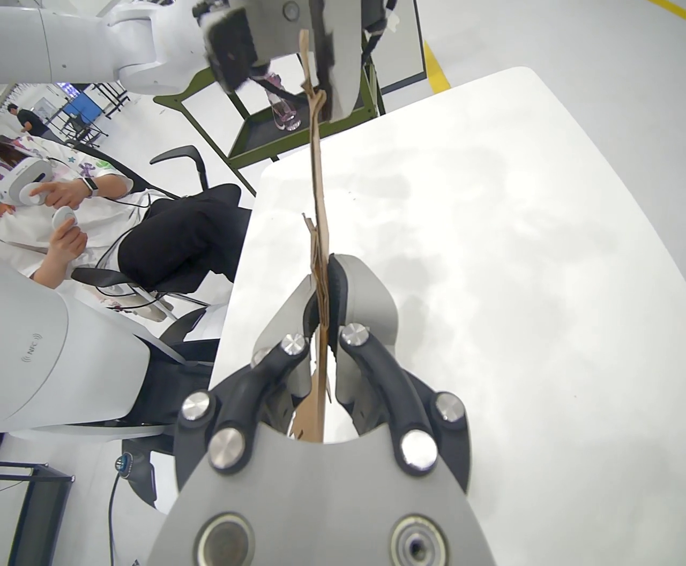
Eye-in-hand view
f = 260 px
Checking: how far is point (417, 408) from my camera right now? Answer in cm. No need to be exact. 6 centimetres
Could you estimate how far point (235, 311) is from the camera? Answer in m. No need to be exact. 0.45 metres
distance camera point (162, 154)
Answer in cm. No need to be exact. 83 centimetres
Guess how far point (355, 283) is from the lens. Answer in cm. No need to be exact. 10 centimetres
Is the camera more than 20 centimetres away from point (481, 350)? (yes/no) Yes
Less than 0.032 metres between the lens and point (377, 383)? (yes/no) No
